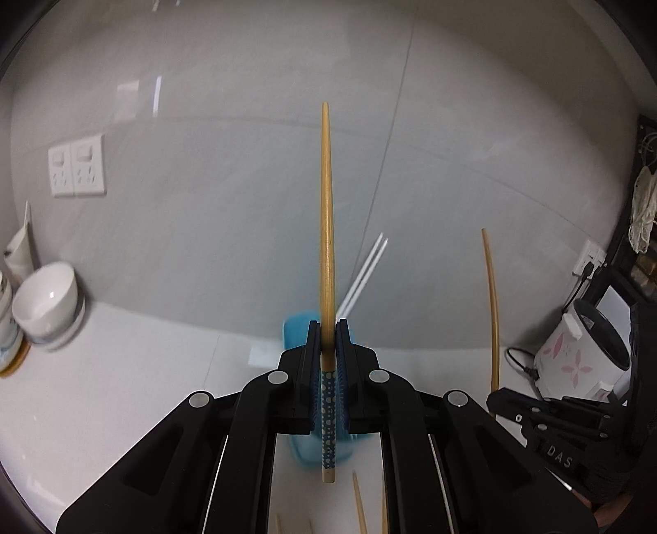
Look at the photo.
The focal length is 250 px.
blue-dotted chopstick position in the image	(327, 230)
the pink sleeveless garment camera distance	no pink sleeveless garment in this image
